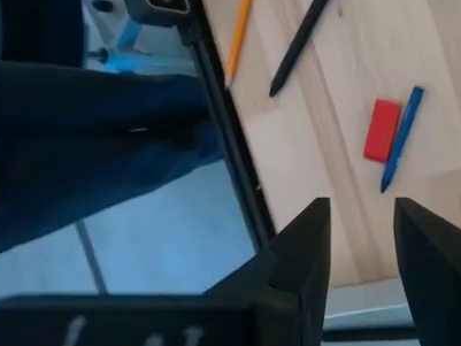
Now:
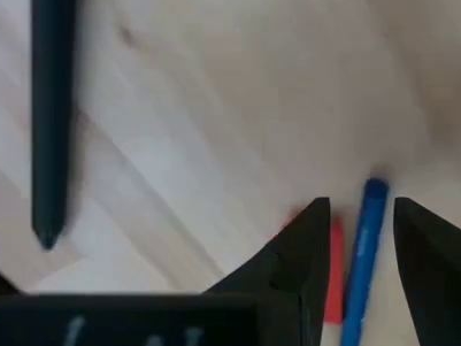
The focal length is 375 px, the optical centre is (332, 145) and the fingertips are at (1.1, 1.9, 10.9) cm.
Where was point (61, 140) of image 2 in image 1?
[301, 46]
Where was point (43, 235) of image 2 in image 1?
[272, 89]
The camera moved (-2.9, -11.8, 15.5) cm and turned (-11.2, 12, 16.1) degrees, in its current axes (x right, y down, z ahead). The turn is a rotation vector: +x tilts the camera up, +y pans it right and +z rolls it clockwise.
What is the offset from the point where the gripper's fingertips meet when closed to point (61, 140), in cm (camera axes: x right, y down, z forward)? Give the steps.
In image 1: (301, 46)
Lens distortion: small
Without the rotation = (301, 46) rotated by (11.2, -12, -16.1) degrees = (173, -18)
Disparity in y = -18 - 140 = -158 px
Pixels from centre = -18 - 145 = -163 px
Depth = (focal length × move down - pixels from centre × move ahead) / disparity = (375 × (-11.8) - (-163) × 15.5) / (-158) = (-4425 - (-2526.5)) / (-158) = -1898.5 / (-158) = 12.0 cm
Right of the camera = (x - centre x) × depth / focal length = (61 - 332) × 12.0 / 375 = -8.7 cm
Down from the camera = (y - centre y) × depth / focal length = (140 - 145) × 12.0 / 375 = -0.2 cm
Offset = (right, down, depth) - fingertips = (-8.7, -0.2, 12.0) - (1.1, 1.9, 10.9) = (-9.8, -2.1, 1.1) cm
Between the fingers? no
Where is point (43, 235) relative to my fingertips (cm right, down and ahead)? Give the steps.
In image 1: (272, 89)
Lens distortion: small
Without the rotation = (272, 89) rotated by (11.2, -12, -16.1) degrees = (157, 39)
Disparity in y = 39 - 235 = -196 px
Pixels from centre = 39 - 145 = -106 px
Depth = (focal length × move down - pixels from centre × move ahead) / disparity = (375 × (-11.8) - (-106) × 15.5) / (-196) = (-4425 - (-1643)) / (-196) = -2782 / (-196) = 14.2 cm
Right of the camera ≈ -11.1 cm
Down from the camera ≈ 3.4 cm
Offset = (right, down, depth) - fingertips = (-11.1, 3.4, 14.2) - (1.1, 1.9, 10.9) = (-12.2, 1.5, 3.3) cm
Between the fingers? no
